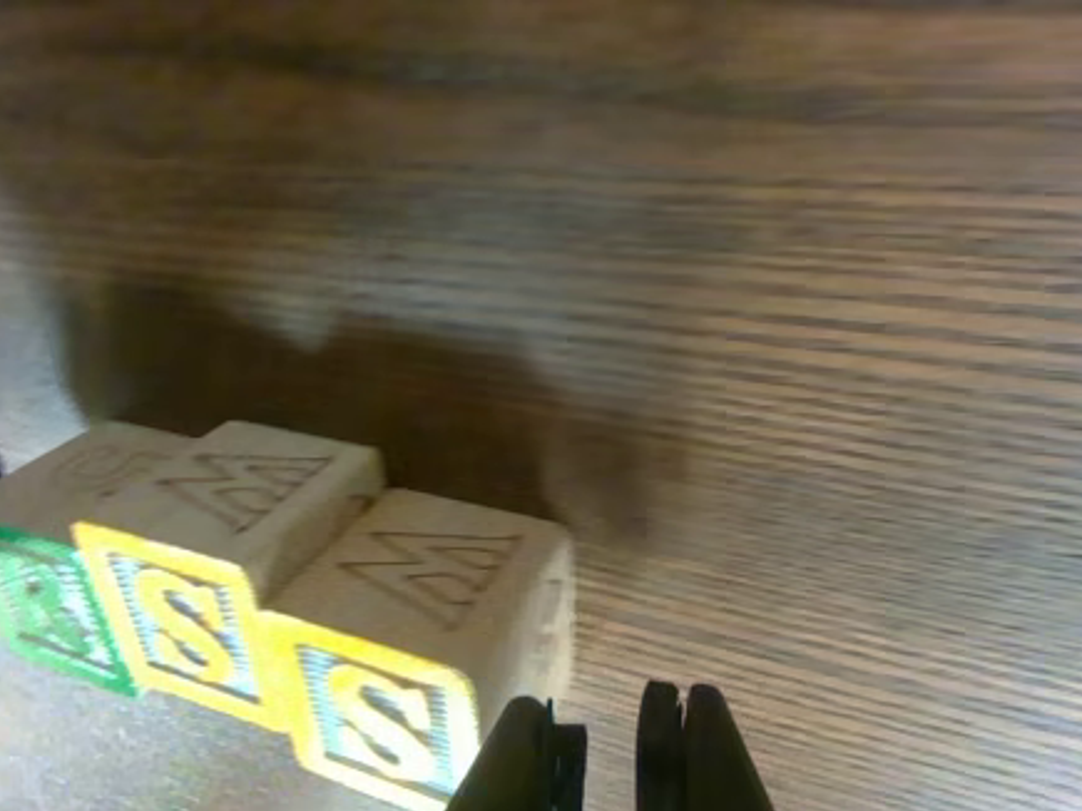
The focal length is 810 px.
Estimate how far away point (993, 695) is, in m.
0.101
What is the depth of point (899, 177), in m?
0.078
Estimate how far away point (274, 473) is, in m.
0.117
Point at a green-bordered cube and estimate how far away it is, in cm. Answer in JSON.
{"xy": [11, 521], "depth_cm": 11.9}
